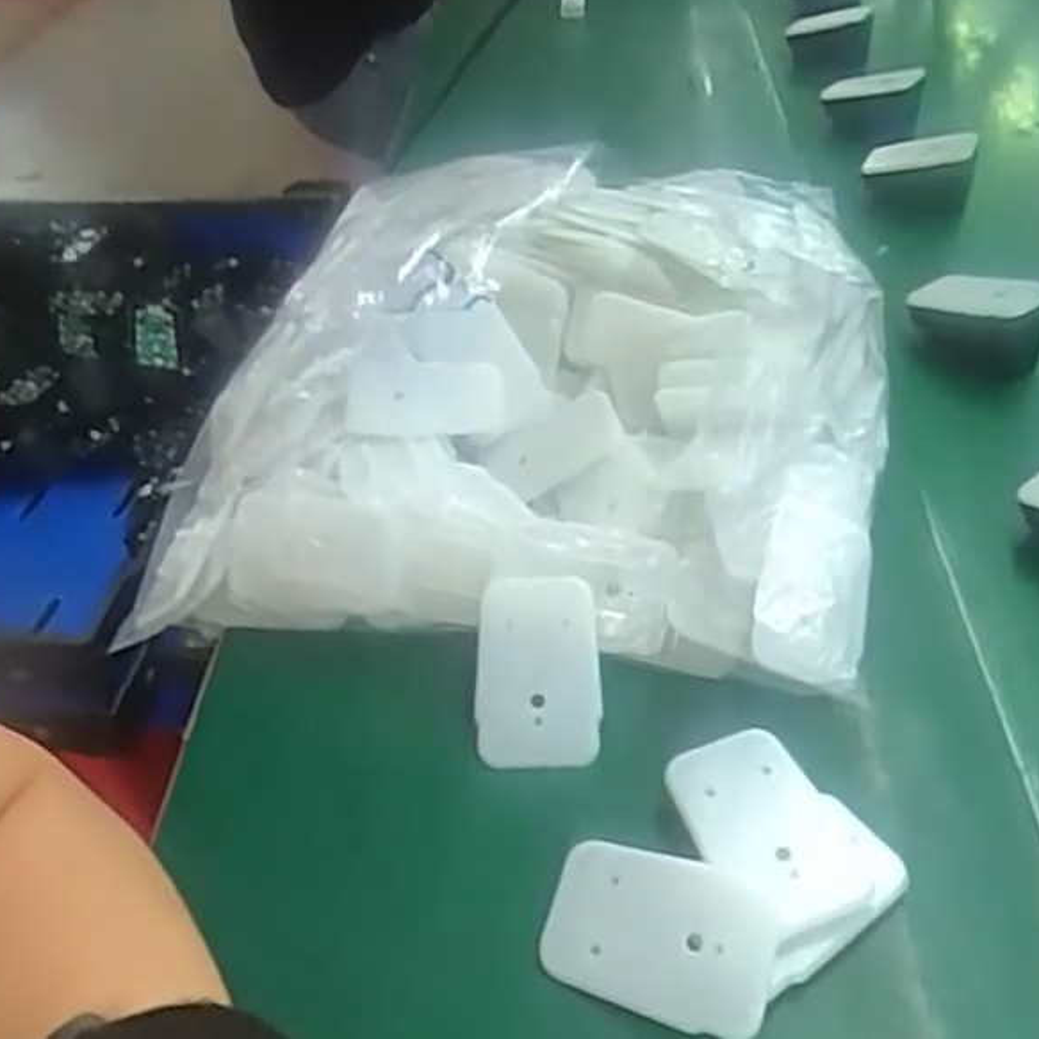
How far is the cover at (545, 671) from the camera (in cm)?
40.0
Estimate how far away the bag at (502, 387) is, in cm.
50.5
